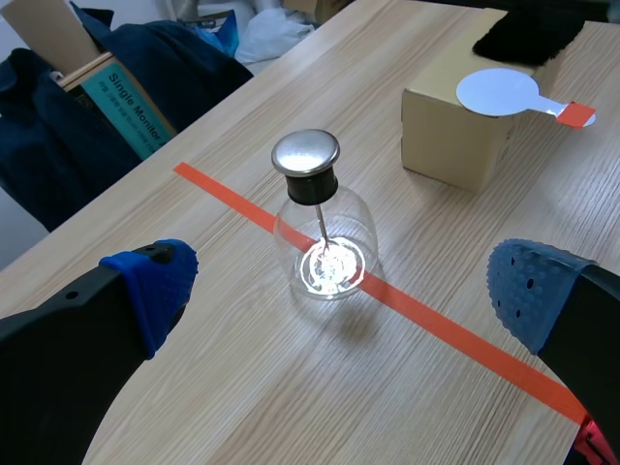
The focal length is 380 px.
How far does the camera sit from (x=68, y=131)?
52.8 cm

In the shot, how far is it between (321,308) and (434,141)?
205mm

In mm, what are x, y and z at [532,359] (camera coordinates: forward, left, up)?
(302, -175, -95)

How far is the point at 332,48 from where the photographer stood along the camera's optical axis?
2.131 feet

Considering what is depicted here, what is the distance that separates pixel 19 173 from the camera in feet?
1.807

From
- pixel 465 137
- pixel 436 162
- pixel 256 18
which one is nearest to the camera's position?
pixel 465 137

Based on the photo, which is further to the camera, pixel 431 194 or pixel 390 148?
pixel 390 148

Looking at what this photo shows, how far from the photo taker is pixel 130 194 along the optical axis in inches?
20.70

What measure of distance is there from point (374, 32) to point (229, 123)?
306 millimetres

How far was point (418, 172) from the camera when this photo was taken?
439 mm

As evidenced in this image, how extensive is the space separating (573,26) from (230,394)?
0.476 m

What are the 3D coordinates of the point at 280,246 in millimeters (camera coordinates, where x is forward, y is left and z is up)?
(337, 29, -5)

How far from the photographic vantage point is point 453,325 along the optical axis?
331 millimetres

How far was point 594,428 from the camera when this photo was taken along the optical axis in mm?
264

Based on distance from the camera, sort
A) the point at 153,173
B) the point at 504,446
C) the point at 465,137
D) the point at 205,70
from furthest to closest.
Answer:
the point at 205,70
the point at 153,173
the point at 465,137
the point at 504,446

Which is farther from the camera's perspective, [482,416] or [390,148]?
[390,148]

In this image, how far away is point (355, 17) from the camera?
69.9 cm

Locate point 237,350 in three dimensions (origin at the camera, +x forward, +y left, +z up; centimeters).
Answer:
(35.8, 7.1, -10.3)

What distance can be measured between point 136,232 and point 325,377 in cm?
30.6

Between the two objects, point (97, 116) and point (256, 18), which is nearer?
point (97, 116)

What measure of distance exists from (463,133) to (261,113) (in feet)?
1.060

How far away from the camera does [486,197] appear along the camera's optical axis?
40.3cm

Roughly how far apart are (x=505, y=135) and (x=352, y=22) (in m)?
0.451
